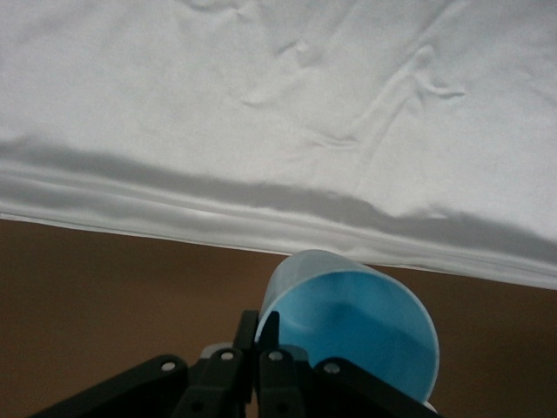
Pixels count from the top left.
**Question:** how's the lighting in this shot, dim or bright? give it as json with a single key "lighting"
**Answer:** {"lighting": "dim"}

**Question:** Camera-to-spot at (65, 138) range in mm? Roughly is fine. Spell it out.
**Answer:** Three hundred thirty-one millimetres.

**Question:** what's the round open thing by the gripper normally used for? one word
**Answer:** drinking

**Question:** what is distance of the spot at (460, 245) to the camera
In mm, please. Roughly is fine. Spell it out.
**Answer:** Three hundred fifty-two millimetres.

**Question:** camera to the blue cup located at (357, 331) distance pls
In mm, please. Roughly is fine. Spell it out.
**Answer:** One hundred ninety-two millimetres.

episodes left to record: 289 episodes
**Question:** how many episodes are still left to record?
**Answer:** there are 289 episodes left to record.

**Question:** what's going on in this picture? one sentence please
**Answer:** a black robot gripper is at a tilted cup with a blue inside, next to a white cloth on a brown surface.

